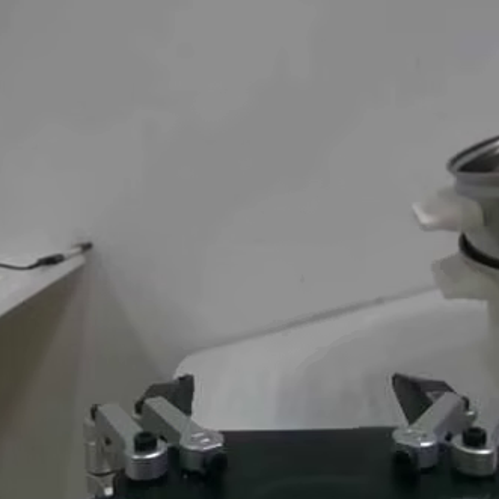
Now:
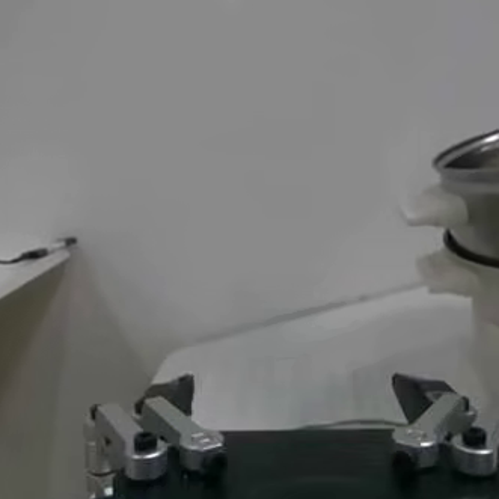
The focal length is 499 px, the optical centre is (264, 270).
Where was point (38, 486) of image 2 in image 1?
[56, 489]
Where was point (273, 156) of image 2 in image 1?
[286, 160]
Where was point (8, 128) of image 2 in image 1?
[24, 136]
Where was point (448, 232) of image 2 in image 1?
[463, 237]
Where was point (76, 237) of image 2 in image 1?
[91, 242]
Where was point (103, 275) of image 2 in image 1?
[118, 280]
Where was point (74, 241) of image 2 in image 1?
[90, 247]
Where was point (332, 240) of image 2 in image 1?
[346, 243]
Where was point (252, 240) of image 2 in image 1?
[266, 244]
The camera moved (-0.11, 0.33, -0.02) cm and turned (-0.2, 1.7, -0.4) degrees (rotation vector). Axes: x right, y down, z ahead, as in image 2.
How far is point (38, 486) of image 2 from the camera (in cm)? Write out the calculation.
Match in image 1: (56, 489)
Lens distortion: small
Without the rotation = (56, 489) rotated by (0.2, -1.7, 0.4) degrees = (37, 488)
Shift in y = 488 − 486 = 2 px, too small to triangulate
Estimated depth ≈ 91.0 cm
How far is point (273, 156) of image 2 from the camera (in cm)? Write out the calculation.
Match in image 1: (286, 160)
Lens distortion: small
Without the rotation = (286, 160) rotated by (0.2, -1.7, 0.4) degrees = (272, 158)
Shift in y = 158 − 156 = 2 px, too small to triangulate
Estimated depth ≈ 73.5 cm
